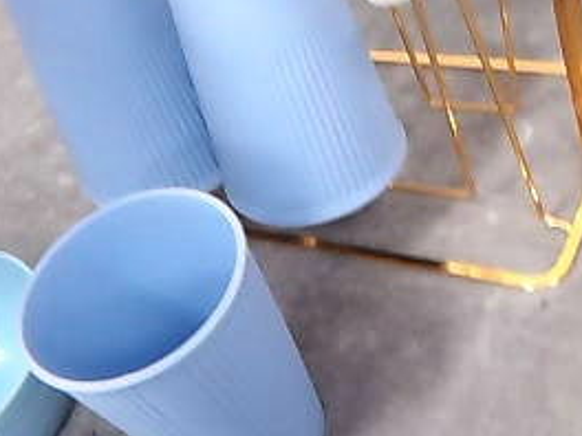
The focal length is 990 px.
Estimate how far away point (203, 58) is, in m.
0.372
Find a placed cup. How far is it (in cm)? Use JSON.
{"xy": [153, 320], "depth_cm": 38.2}
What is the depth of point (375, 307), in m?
0.437
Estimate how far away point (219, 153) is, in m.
0.411
